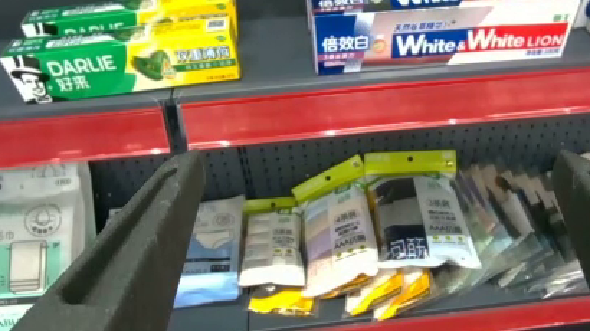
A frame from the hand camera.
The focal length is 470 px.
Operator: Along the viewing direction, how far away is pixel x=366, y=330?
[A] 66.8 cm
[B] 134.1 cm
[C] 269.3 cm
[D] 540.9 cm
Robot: [A]
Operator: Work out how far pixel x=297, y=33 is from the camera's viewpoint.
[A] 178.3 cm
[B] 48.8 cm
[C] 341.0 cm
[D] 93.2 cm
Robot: [B]
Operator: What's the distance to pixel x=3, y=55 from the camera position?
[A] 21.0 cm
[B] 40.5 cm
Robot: [B]
